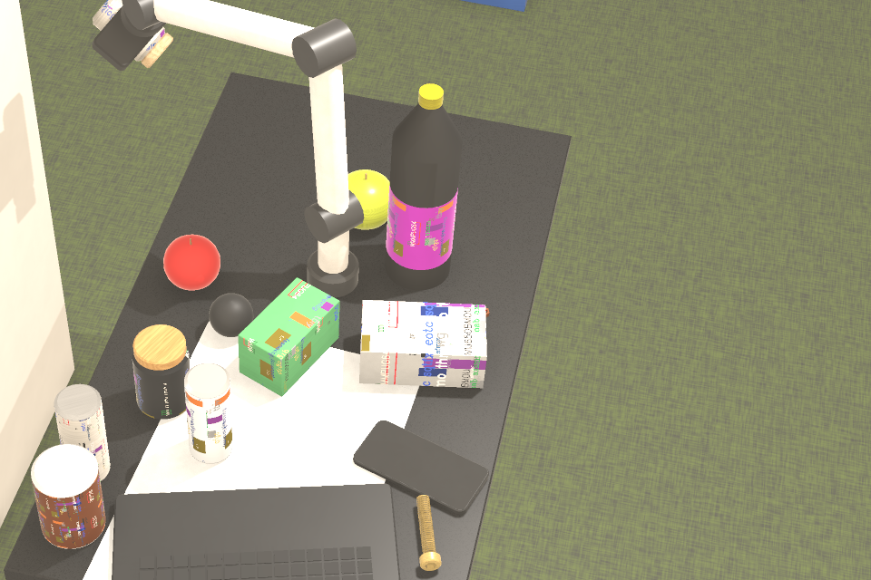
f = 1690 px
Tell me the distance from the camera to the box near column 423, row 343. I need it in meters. 2.10
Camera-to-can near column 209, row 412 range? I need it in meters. 1.95
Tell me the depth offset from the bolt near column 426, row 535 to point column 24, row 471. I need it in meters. 1.03
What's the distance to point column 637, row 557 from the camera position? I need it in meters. 2.95
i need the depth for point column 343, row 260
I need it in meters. 2.20
